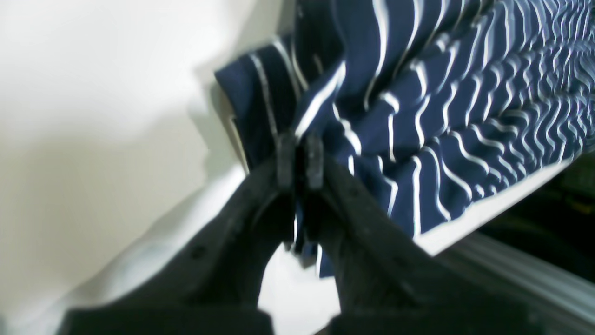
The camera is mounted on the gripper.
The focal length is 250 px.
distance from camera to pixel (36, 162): 10.9 centimeters.
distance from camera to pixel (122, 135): 12.1 centimeters.
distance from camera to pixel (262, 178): 8.9 centimeters.
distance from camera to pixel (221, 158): 14.2 centimeters.
